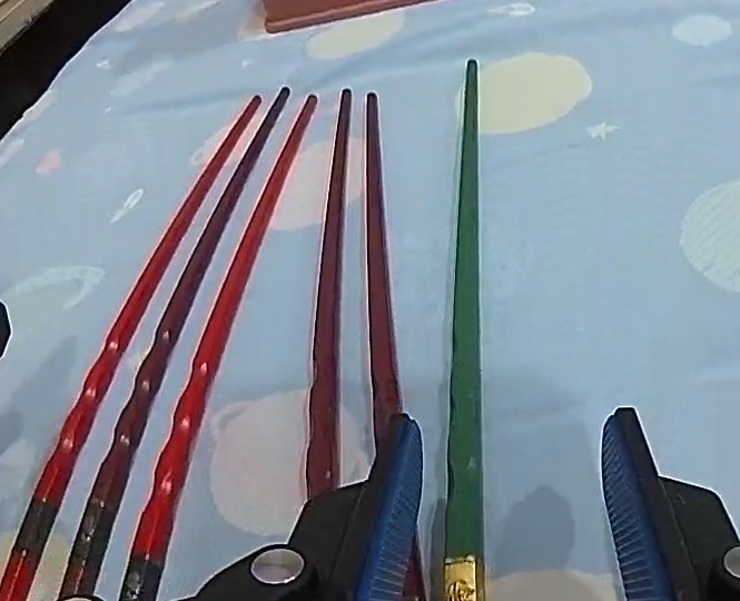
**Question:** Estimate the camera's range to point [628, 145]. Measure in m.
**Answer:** 0.204 meters

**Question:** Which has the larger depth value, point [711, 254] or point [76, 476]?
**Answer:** point [76, 476]

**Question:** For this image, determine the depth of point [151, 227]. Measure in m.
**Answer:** 0.267 meters

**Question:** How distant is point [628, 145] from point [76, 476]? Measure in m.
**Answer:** 0.201 meters

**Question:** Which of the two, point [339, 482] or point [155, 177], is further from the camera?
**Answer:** point [155, 177]

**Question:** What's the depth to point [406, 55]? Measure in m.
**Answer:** 0.289 meters

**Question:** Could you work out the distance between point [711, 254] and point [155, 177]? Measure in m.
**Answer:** 0.231 meters

